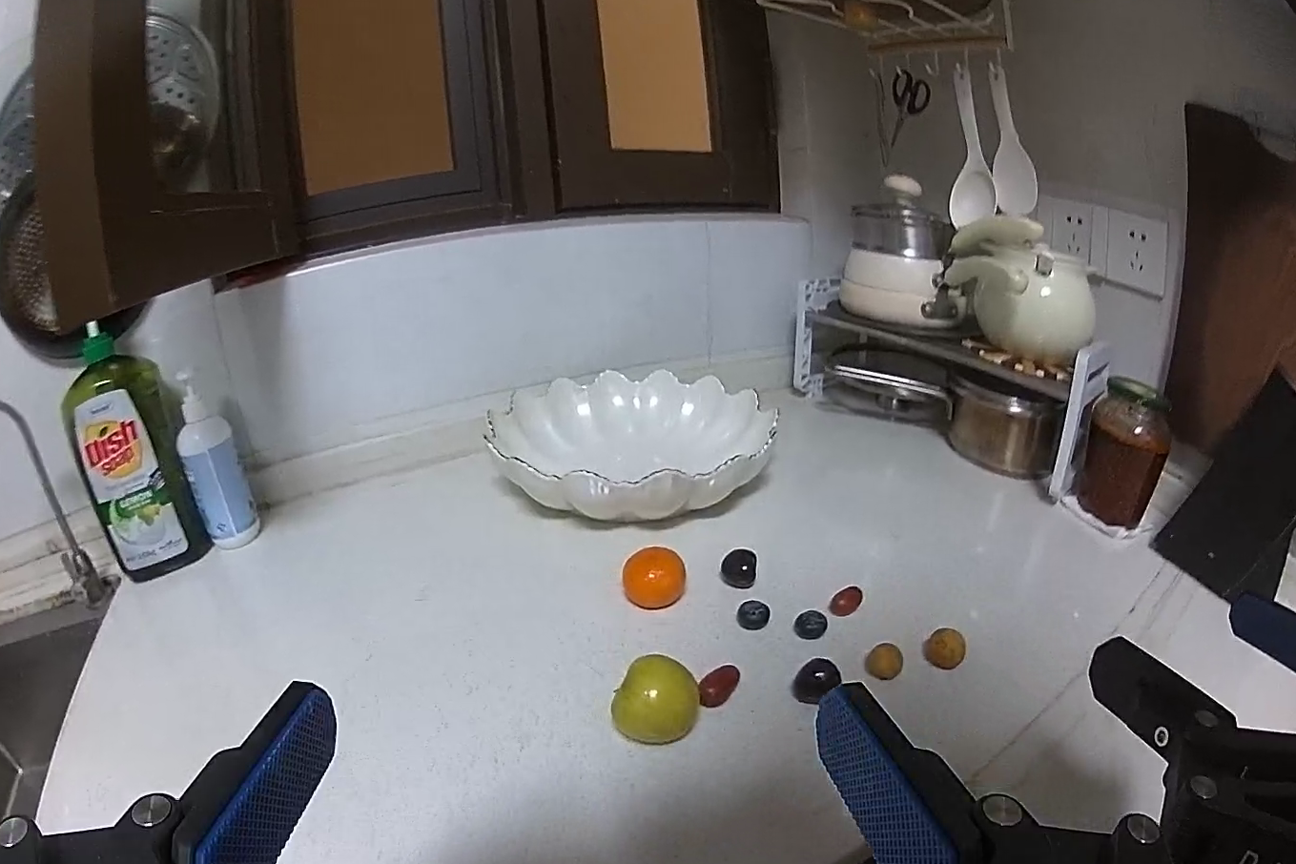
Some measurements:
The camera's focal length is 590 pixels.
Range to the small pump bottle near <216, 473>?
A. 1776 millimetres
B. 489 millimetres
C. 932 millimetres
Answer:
B
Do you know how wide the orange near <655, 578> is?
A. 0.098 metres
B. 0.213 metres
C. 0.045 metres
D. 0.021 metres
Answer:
C
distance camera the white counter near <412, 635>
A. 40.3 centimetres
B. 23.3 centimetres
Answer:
A
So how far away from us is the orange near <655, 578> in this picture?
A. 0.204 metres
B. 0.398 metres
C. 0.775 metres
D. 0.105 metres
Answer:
B
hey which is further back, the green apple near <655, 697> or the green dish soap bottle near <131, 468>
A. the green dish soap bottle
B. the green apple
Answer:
A
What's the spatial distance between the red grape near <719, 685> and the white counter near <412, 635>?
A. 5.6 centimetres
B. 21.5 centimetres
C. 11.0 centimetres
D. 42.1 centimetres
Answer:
B
